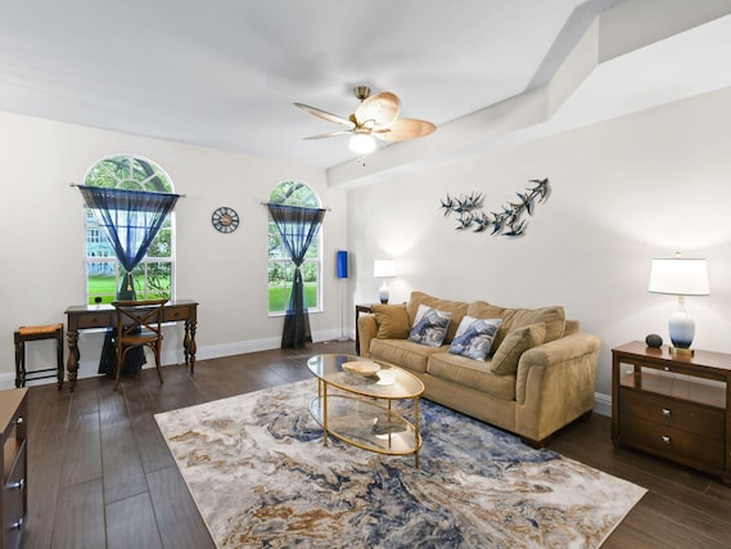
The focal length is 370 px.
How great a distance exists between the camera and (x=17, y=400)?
160 cm

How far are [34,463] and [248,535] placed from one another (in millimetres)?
1682

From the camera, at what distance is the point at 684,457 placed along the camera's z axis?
7.48ft

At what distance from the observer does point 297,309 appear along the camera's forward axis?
5.47 m

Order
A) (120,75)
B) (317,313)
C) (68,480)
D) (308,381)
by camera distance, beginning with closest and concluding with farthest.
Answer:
1. (68,480)
2. (120,75)
3. (308,381)
4. (317,313)

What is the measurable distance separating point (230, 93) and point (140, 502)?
3.03m

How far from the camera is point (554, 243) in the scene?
3.45m

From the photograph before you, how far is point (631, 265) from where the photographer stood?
295 cm

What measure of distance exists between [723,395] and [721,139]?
5.58 feet

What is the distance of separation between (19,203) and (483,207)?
4.76 m

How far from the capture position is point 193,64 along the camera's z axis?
278 cm

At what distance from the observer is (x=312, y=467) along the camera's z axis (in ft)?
7.64

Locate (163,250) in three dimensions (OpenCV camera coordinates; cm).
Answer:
(-250, -30, 469)

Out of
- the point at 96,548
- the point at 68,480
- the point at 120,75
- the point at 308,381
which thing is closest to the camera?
the point at 96,548

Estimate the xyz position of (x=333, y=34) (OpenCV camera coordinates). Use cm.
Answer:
(-20, -154, 240)

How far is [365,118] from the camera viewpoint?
2.72 metres

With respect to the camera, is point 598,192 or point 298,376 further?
point 298,376

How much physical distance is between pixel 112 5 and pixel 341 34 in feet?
4.28

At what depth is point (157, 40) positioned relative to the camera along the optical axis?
8.15 feet

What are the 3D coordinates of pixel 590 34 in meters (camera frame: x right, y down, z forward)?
(1.38, -1.47, 2.27)

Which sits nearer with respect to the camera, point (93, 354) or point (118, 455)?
point (118, 455)

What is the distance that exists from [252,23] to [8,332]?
3.85 m

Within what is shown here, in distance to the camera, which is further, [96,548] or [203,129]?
[203,129]
